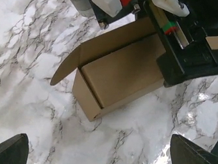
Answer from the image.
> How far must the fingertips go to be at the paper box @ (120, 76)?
About 13.1 centimeters
